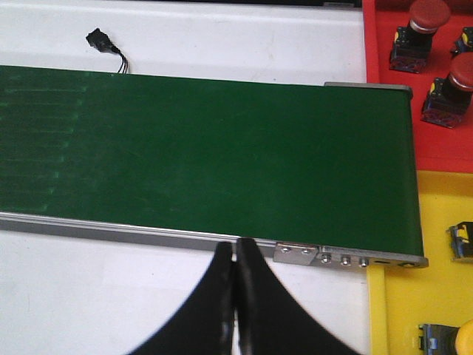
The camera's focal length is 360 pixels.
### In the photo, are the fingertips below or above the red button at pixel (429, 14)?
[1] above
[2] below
[2] below

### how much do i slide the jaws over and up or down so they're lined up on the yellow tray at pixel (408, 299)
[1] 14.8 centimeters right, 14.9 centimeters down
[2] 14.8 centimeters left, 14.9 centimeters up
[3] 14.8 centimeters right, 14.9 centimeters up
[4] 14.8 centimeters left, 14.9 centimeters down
[1] 14.8 centimeters right, 14.9 centimeters down

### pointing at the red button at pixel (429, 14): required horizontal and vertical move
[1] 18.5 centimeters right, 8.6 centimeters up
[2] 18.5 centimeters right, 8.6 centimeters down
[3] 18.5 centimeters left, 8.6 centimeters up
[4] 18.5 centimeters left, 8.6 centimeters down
[1] 18.5 centimeters right, 8.6 centimeters up

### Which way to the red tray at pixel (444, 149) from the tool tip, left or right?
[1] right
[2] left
[1] right

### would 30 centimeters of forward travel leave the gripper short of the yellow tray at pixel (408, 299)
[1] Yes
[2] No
[2] No

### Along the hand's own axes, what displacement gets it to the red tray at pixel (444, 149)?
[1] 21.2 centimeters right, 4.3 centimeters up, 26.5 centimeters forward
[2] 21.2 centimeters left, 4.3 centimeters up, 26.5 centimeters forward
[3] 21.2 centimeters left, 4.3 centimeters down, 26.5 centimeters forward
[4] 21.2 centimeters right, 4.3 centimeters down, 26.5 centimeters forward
[4] 21.2 centimeters right, 4.3 centimeters down, 26.5 centimeters forward

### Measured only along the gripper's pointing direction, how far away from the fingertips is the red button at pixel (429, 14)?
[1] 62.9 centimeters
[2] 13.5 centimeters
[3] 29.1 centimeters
[3] 29.1 centimeters

